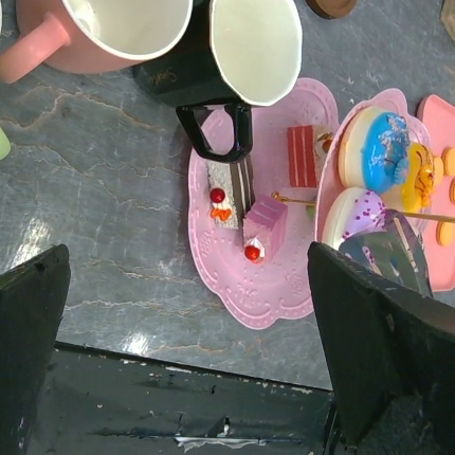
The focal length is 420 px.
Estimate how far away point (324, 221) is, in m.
0.28
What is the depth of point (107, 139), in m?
0.32
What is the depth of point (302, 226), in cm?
45.8
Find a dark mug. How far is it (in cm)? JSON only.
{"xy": [236, 57], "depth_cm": 31.0}
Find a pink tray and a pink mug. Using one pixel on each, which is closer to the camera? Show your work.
Pink tray: pixel (262, 293), depth: about 43.1 cm
Pink mug: pixel (103, 10), depth: about 29.1 cm
Comparison: 29.1 < 43.1
Closer: pink mug
